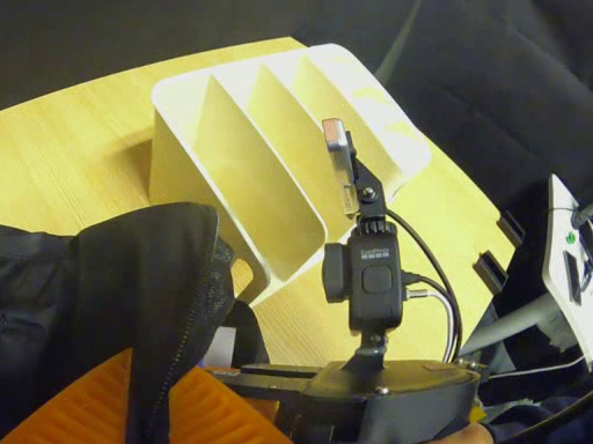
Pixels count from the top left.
Q1. camera to the bench at pixel [48, 160] distance pls
(A) 758 mm
(B) 419 mm
(C) 232 mm
A1. (B) 419 mm

Q2. Point [68, 402] and point [374, 0]: which is further from the camera?
(A) point [374, 0]
(B) point [68, 402]
A2. (A) point [374, 0]

Q3. what is distance between the bench at pixel [48, 160] and point [8, 69]
(A) 169 mm
(B) 85 mm
(C) 43 mm
(D) 336 mm
A3. (A) 169 mm

Q4. Find the distance between point [240, 63] and the camera.
(A) 392 mm
(B) 99 mm
(C) 781 mm
(D) 197 mm
A4. (A) 392 mm

Q5. Guess how far point [8, 69] is from the lens.
(A) 1663 mm
(B) 998 mm
(C) 359 mm
(D) 599 mm
A5. (C) 359 mm

Q6. Point [192, 38] and point [199, 133]: distance?
(A) 296 mm
(B) 162 mm
A6. (A) 296 mm

